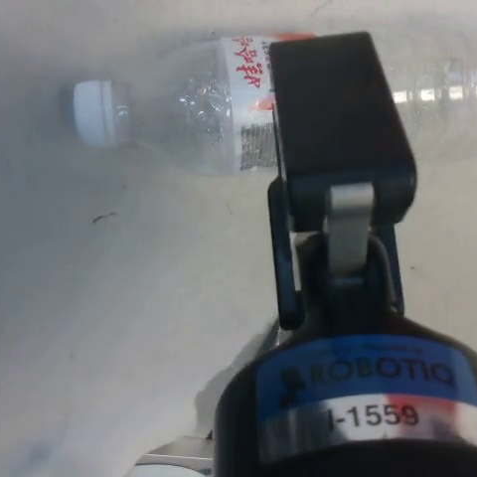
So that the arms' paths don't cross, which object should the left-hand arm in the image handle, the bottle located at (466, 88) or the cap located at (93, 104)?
the cap
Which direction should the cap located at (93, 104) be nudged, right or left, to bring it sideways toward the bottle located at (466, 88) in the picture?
right
